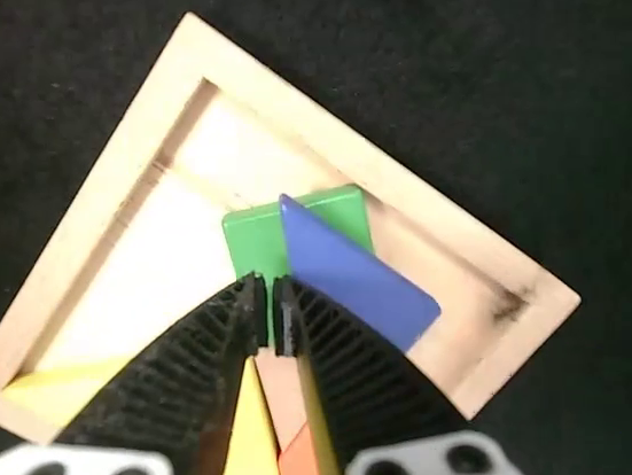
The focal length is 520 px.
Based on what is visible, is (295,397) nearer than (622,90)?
No

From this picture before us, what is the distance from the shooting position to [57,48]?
126 mm

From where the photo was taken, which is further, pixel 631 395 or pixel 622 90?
pixel 631 395

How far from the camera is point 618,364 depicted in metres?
0.16

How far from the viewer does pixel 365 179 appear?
0.13 meters

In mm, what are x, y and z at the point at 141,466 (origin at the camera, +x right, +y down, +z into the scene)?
(-25, 33, 75)

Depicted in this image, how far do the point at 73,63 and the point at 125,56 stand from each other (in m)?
0.01

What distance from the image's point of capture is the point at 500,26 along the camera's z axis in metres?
0.13

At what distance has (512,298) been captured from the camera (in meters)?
0.15

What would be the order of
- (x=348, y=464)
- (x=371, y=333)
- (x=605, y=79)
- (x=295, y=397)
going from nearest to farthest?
(x=348, y=464), (x=371, y=333), (x=605, y=79), (x=295, y=397)

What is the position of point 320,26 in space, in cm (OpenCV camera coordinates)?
(0.1, -5.2, 12.7)

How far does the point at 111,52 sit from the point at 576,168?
0.403ft

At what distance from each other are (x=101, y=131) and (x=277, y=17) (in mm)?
53

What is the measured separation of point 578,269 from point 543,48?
0.199 feet

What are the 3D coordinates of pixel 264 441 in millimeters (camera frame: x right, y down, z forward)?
(-15, 59, 154)

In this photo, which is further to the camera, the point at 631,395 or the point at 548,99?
the point at 631,395

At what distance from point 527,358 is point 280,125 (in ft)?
0.32

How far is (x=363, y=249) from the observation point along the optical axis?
0.13 metres

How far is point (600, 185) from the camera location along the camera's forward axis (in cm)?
14.1

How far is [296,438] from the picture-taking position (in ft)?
0.51

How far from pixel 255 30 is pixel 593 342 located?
0.13 metres

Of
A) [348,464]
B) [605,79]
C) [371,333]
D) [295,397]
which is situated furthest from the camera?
[295,397]

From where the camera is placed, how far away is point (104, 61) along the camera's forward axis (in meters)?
0.13
